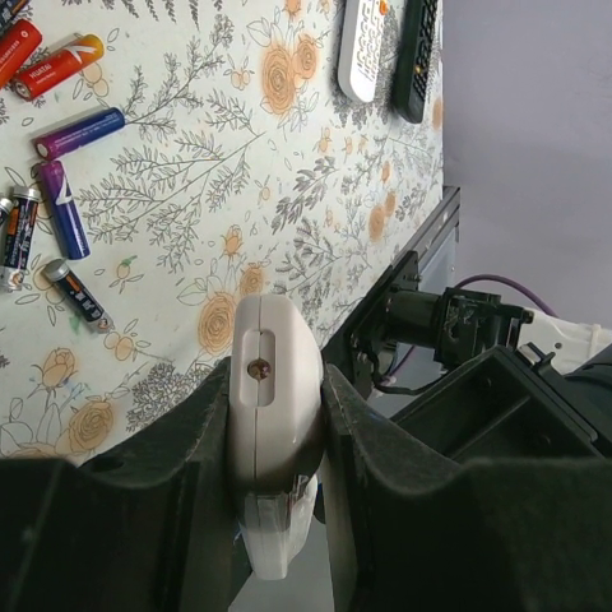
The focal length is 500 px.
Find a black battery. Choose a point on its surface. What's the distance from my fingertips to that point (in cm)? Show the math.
Where the fingertips would meet: at (281, 371), depth ~ 14.9 cm
Black battery: at (59, 273), depth ~ 21.8 cm
Forward = object depth - fingertip depth = 21.8 - 14.9 = 6.9 cm
Right of the fingertips ~ -9.8 cm
Down from the fingertips ~ -3.4 cm
Total distance = sqrt(forward**2 + right**2 + down**2) = sqrt(6.9**2 + (-9.8)**2 + (-3.4)**2) = 12.5 cm
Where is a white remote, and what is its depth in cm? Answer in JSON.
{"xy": [360, 58], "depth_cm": 39.1}
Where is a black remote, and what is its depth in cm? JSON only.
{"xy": [411, 83], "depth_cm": 48.4}
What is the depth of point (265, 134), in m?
0.340
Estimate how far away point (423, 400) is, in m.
0.198
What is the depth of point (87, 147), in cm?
22.8
